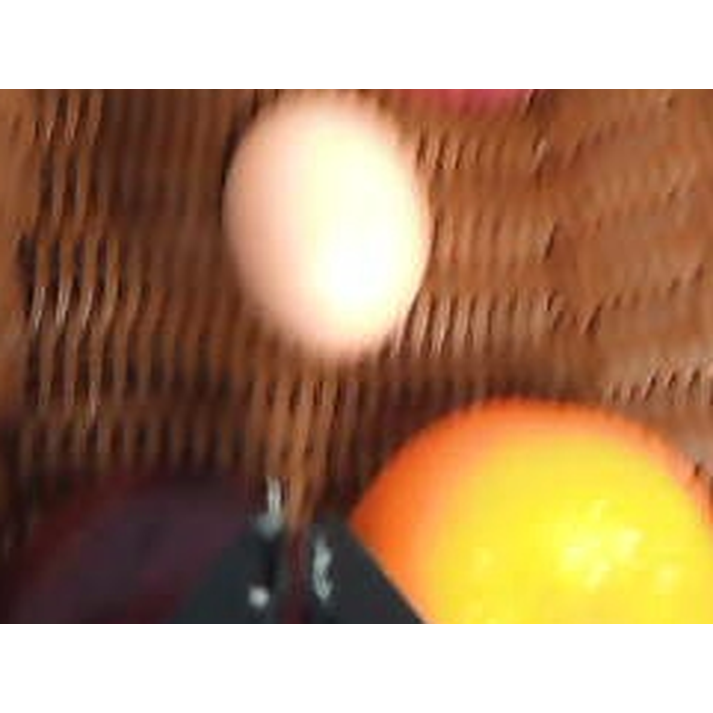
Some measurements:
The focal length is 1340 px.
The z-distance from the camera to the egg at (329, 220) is 281 millimetres.
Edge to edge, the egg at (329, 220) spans 44 millimetres.
